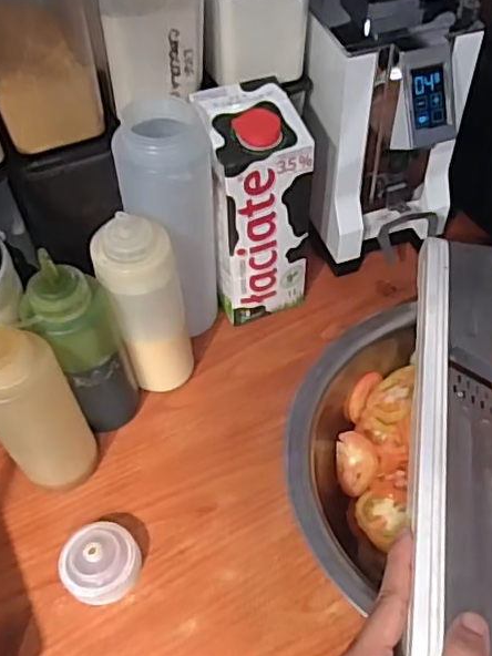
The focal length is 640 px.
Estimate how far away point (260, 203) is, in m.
0.523
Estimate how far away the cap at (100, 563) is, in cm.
46.7
